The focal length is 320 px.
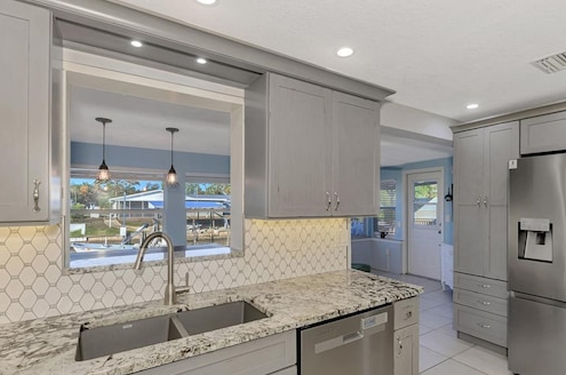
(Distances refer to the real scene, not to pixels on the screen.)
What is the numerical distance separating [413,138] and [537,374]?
2.50 m

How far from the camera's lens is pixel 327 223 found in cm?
263

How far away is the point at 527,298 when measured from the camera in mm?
2573

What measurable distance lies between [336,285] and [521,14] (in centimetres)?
186

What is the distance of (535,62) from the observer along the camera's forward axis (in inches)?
79.2

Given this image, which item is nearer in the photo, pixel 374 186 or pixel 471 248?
pixel 374 186

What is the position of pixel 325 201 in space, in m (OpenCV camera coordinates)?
(0.31, 0.11, 2.23)

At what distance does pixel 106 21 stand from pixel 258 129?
94 cm

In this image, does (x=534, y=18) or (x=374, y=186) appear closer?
(x=534, y=18)

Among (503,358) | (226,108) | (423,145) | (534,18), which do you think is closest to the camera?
(534,18)

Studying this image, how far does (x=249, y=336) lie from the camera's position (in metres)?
1.41

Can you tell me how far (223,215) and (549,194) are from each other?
17.7ft

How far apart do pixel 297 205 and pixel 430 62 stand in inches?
51.3

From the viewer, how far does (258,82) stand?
2168 millimetres

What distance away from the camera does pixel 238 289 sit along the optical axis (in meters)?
2.14

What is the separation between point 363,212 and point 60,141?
1965mm

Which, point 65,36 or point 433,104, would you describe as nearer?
point 65,36

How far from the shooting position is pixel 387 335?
1854 mm

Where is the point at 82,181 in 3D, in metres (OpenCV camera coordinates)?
(-3.34, -0.08, 5.59)

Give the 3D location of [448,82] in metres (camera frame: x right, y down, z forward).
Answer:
(1.29, -0.81, 2.42)

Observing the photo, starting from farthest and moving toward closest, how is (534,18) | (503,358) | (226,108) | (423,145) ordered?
(423,145) > (503,358) > (226,108) > (534,18)

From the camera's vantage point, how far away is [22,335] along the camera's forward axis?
4.77 feet

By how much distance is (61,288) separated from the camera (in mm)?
1721
